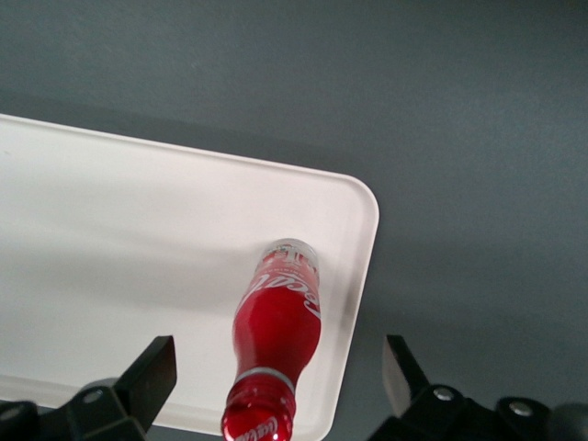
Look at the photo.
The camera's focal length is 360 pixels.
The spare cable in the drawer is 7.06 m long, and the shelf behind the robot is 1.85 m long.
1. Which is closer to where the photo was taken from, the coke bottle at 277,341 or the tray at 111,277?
The coke bottle
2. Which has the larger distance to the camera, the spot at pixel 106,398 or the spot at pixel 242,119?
The spot at pixel 242,119
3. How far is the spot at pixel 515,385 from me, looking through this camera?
33.7 cm
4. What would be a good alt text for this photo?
A red Coca-Cola bottle lies on a white tray on a dark grey surface, with black gripper fingers at the bottom edge.
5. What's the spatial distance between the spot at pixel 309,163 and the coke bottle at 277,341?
16.6 cm
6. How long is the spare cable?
7.06 m
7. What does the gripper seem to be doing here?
It seems to be picking up or setting down a red bottle on a white tray.
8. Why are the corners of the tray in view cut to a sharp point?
They aren't, as the tray corner that can be seen is rounded.
